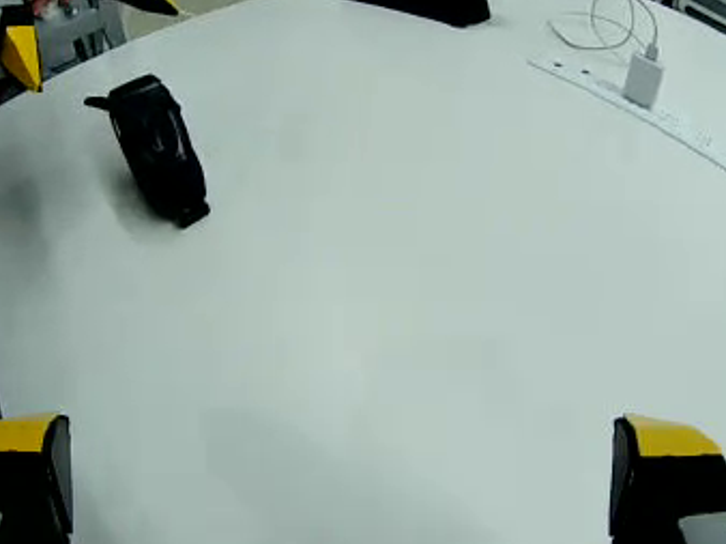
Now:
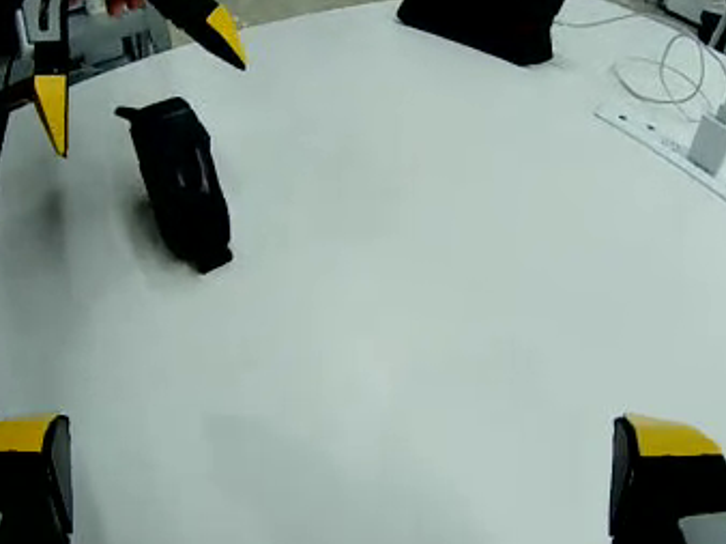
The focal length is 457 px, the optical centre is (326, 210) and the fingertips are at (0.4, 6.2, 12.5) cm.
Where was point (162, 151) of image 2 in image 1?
[138, 121]
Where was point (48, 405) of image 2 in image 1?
[49, 401]
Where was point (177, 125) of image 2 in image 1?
[149, 97]
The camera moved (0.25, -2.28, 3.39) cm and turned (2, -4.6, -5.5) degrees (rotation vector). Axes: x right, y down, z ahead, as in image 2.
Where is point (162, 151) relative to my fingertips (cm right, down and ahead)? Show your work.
Match in image 1: (138, 121)
Lens distortion: too large to triangulate
Depth ≈ 24.9 cm
Right of the camera ≈ -9.4 cm
Down from the camera ≈ -3.4 cm
From the fingertips = (right, down, depth) - fingertips = (-9.4, -3.4, 24.9) - (0.4, 6.2, 12.5) = (-9.8, -9.6, 12.4) cm
Between the fingers? no
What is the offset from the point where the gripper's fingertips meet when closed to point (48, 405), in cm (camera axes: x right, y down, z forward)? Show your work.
Match in image 1: (49, 401)
Lens distortion: too large to triangulate
Depth ≈ 20.3 cm
Right of the camera ≈ -15.5 cm
Down from the camera ≈ 10.8 cm
From the fingertips = (right, down, depth) - fingertips = (-15.5, 10.8, 20.3) - (0.4, 6.2, 12.5) = (-15.9, 4.6, 7.8) cm
Between the fingers? no
